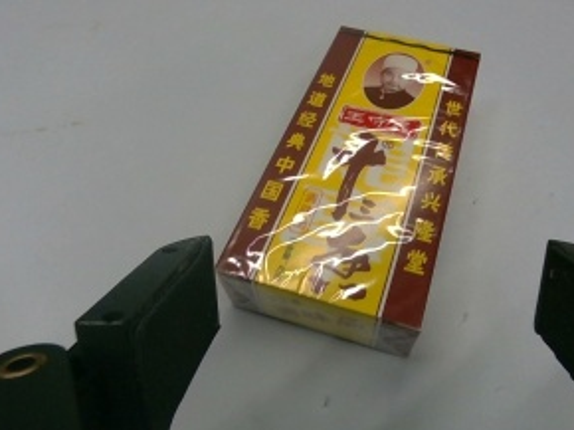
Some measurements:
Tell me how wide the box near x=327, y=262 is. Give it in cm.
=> 6
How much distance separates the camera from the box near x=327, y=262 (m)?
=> 0.12
